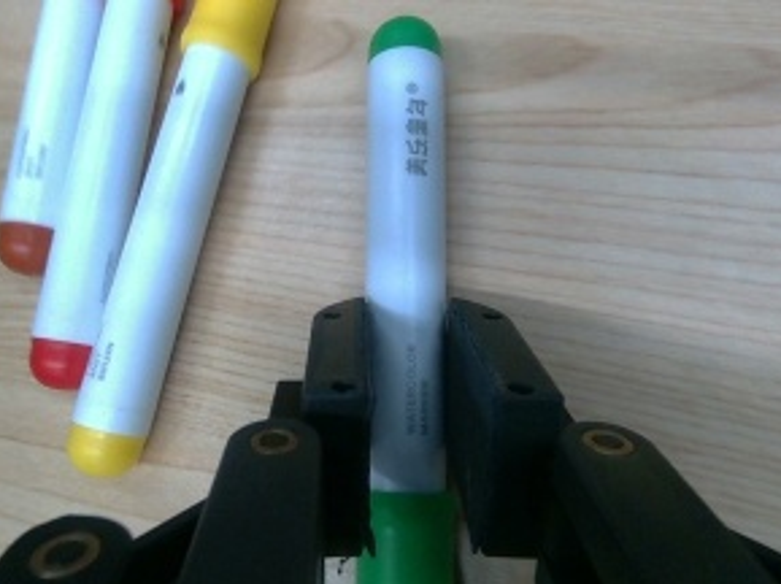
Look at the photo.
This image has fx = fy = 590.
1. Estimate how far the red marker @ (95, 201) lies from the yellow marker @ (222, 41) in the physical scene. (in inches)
About 1.7 inches apart.
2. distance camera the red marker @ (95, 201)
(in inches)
4.9 inches.
